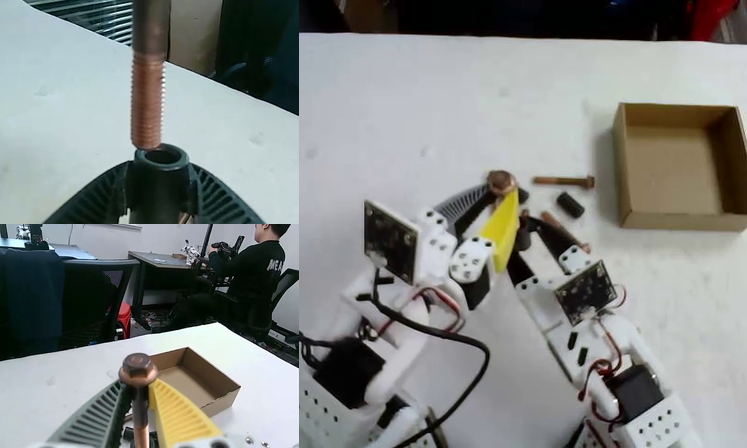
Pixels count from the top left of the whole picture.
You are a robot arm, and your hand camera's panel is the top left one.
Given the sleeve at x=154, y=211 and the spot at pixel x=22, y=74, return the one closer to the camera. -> the sleeve at x=154, y=211
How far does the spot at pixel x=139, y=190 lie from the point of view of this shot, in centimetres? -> about 12.4 cm
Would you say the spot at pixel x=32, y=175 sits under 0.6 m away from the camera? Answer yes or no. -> yes
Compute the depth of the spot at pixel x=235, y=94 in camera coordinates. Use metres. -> about 0.507 m
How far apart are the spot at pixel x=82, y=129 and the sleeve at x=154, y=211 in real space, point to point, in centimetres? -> about 27.2 cm
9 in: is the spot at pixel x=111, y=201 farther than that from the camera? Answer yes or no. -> no
